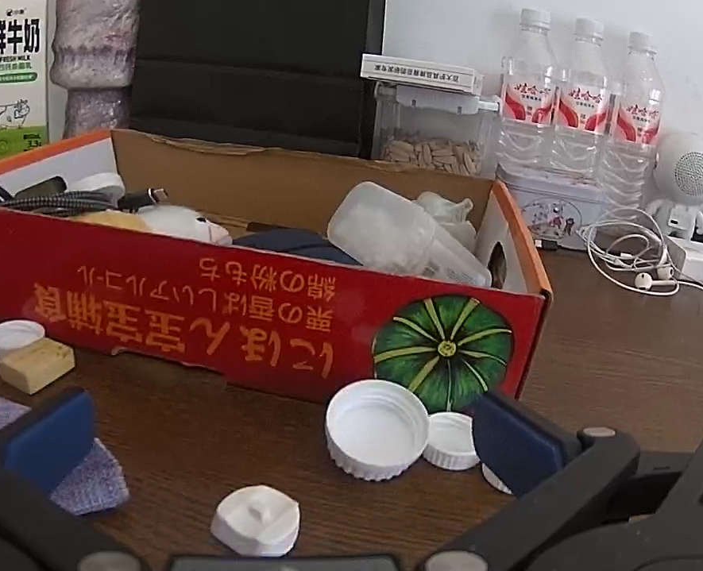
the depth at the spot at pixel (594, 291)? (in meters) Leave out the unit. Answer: 0.452
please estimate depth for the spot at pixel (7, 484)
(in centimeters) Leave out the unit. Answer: 6.6
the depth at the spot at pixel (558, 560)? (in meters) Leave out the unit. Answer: 0.058
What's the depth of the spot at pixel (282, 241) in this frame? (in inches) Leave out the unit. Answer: 13.7
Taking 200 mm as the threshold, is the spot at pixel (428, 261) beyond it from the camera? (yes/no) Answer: Yes
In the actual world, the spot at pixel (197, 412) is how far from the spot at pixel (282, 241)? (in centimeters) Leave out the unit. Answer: 13.1
